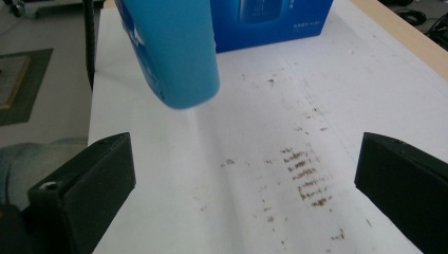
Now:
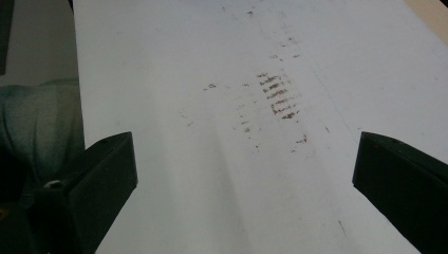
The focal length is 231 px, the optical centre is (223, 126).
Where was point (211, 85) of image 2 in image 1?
[229, 160]
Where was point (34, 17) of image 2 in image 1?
[65, 70]
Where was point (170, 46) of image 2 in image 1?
[187, 114]
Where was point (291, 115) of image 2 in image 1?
[322, 202]
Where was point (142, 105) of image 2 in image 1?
[151, 181]
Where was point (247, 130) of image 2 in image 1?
[271, 220]
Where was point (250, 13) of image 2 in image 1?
[272, 81]
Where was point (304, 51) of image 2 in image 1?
[332, 123]
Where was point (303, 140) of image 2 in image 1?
[340, 236]
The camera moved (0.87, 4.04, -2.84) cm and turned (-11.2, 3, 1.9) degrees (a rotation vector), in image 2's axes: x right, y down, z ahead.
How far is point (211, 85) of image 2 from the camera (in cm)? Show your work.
Same point in image 1: (229, 160)
Lens distortion: small
Corrected for the turn = (229, 160) rotated by (11.2, -3, -1.9) degrees = (217, 115)
Shift in y = 115 - 85 = 30 px
Pixels from centre = 115 - 126 = -11 px
Depth = (focal length * move down - pixels from centre * move ahead) / shift = (231 * 4.04 - (-11) * (-2.84)) / 30 = (933.24 - 31.24) / 30 = 902 / 30 = 30.1 cm
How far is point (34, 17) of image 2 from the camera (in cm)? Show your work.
Same point in image 1: (65, 70)
Lens distortion: small
Corrected for the turn = (65, 70) rotated by (11.2, -3, -1.9) degrees = (32, 22)
Shift in y = 22 - 17 = 5 px, too small to triangulate
Depth by eye ≈ 127.2 cm
